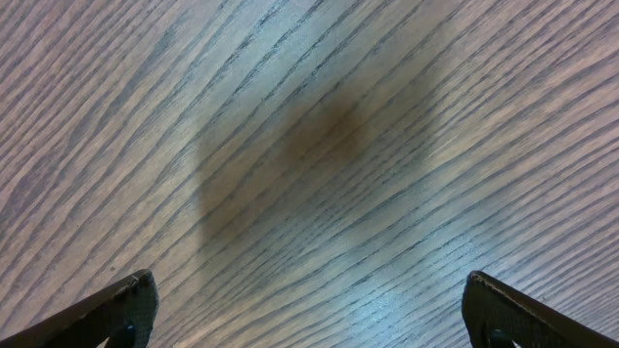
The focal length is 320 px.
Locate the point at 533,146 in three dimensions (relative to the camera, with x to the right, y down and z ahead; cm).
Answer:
(10.1, -1.3, 14.3)

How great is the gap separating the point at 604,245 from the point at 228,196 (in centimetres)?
18.5

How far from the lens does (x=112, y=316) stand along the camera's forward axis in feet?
0.245

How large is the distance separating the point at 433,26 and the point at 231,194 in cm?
11.7

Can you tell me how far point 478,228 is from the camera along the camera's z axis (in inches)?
6.07

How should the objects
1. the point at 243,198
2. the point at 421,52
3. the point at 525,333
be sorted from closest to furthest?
the point at 525,333
the point at 421,52
the point at 243,198

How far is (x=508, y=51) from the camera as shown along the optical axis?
13.2 centimetres

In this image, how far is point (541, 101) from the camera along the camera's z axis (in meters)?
0.137

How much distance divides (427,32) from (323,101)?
0.052 metres

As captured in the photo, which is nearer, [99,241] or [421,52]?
[421,52]

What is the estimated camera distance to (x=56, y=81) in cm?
14.4

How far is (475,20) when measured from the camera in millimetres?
130

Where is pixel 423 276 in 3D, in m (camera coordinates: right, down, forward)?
(0.059, 0.052, 0.162)

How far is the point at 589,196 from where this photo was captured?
14.8cm

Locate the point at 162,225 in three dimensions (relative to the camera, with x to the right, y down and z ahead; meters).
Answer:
(-0.075, 0.026, 0.161)

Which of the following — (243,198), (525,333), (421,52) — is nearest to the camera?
(525,333)

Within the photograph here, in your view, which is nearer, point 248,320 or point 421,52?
point 421,52

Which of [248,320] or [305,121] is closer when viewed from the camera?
[305,121]

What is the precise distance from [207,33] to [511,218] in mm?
164

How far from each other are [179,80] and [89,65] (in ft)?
0.137

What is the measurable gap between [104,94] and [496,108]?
0.177m

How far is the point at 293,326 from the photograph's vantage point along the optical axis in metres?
0.173

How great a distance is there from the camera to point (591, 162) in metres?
0.144
